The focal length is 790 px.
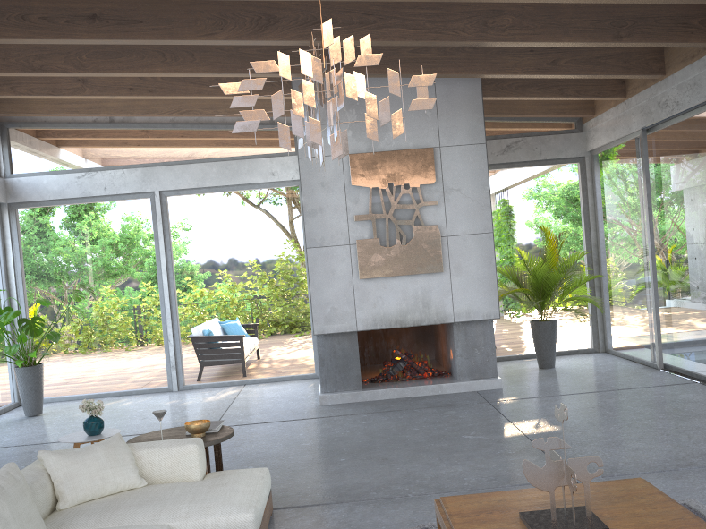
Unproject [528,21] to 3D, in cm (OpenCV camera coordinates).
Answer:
(150, -207, 683)

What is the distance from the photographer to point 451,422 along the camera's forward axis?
711cm

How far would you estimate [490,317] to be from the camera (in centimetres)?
863

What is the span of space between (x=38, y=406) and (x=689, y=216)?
25.2 feet

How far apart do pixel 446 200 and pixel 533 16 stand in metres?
2.35

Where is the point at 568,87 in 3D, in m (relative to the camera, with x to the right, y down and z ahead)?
(2.47, -2.03, 9.12)

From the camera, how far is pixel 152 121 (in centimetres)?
1069

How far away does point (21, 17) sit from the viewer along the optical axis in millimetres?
6735

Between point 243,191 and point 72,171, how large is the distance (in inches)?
88.8

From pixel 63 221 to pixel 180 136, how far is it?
6.31 feet

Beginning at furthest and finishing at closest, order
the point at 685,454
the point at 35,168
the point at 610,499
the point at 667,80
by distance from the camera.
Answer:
1. the point at 35,168
2. the point at 667,80
3. the point at 685,454
4. the point at 610,499

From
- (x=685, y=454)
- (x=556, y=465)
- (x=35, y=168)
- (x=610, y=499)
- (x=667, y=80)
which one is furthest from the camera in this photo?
(x=35, y=168)

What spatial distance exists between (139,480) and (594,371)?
619cm

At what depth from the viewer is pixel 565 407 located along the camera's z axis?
3.19m

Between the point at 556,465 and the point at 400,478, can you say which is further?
the point at 400,478

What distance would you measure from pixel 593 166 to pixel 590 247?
42.8 inches

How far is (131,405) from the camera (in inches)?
385

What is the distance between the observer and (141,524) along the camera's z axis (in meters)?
4.07

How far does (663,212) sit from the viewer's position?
8.74 m

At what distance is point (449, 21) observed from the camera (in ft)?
22.4

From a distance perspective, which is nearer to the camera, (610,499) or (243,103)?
(243,103)

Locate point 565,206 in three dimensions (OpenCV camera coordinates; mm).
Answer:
(2897, -793, 10809)

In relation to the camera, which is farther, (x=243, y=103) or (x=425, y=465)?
(x=425, y=465)
